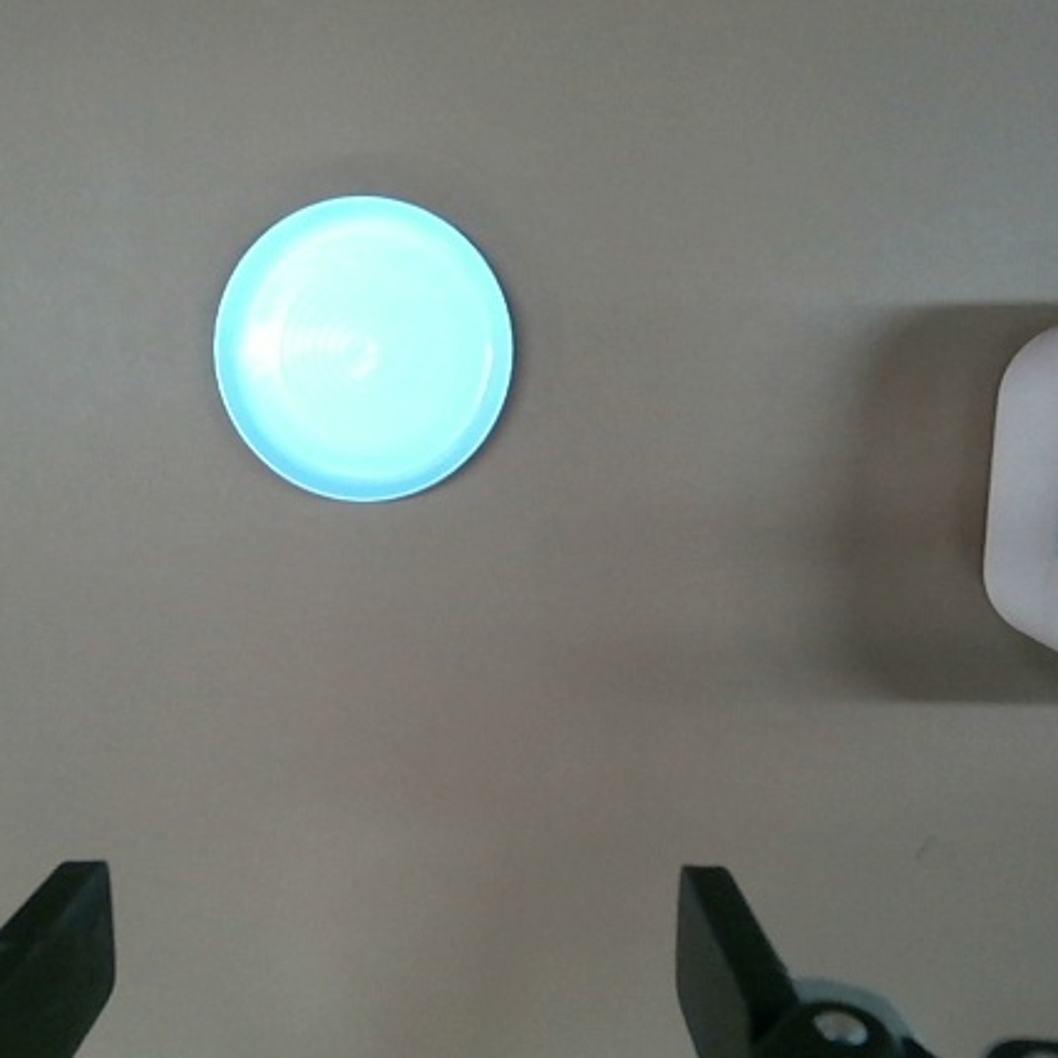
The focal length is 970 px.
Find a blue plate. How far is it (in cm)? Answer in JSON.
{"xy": [361, 326], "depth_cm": 60.4}
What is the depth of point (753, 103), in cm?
58.4
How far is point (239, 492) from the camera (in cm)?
62.8
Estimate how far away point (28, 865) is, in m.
0.671
